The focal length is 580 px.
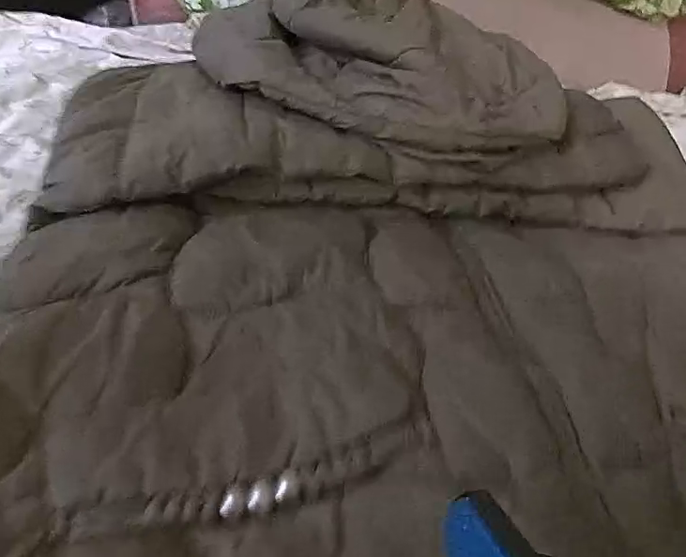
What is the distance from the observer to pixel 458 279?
292mm

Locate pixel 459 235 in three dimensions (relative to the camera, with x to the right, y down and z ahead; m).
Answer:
(0.068, -0.025, 0.333)

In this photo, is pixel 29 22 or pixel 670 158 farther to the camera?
pixel 29 22

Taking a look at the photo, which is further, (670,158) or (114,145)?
(670,158)

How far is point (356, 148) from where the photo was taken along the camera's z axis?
0.328 m

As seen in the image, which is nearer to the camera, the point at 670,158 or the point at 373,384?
the point at 373,384

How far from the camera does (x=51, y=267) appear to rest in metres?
0.247

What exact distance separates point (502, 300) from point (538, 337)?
0.033 m

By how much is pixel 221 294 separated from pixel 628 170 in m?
0.303

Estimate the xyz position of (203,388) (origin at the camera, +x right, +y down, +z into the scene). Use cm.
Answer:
(-5.3, 4.2, 21.4)

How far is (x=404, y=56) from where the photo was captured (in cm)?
35.5

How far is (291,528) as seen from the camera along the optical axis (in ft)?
0.573

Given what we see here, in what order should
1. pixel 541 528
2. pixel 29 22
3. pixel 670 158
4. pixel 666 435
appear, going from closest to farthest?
pixel 541 528, pixel 666 435, pixel 670 158, pixel 29 22

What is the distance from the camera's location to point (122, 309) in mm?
235

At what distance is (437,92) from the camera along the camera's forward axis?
0.345 meters

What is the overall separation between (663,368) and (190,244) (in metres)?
0.245

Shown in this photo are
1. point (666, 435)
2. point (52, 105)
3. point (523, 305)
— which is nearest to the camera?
point (666, 435)

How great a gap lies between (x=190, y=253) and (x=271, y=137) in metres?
0.087

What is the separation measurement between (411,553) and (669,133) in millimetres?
452

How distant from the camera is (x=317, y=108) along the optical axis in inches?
12.92

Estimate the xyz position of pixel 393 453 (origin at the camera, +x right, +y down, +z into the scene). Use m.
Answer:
(0.019, 0.060, 0.196)

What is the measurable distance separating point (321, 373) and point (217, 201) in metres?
0.136

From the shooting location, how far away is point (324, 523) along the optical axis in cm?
17.6
